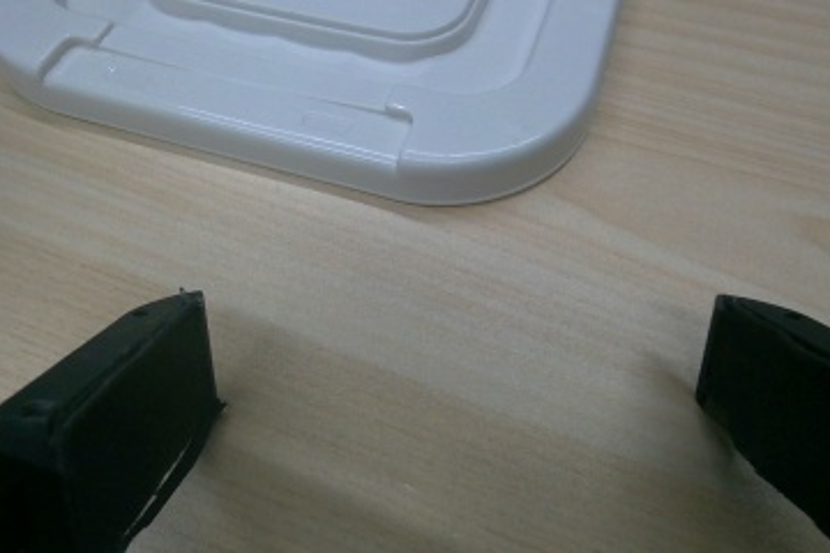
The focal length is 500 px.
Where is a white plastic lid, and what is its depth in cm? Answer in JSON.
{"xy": [416, 100], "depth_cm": 11.6}
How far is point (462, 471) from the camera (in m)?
0.09
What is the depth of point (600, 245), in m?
0.11
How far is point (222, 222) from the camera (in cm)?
11.6
